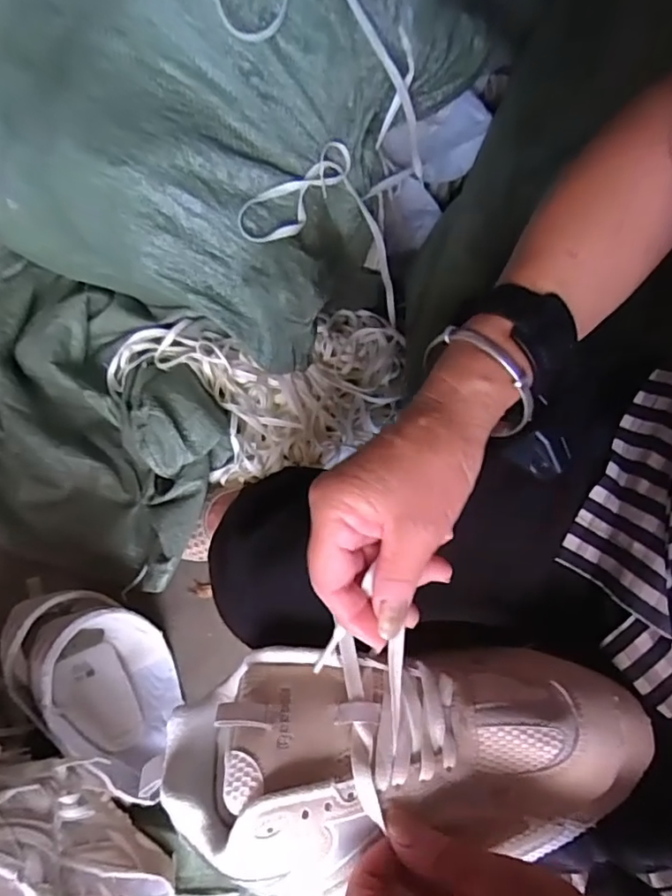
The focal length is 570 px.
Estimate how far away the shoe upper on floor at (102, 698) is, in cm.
65.8
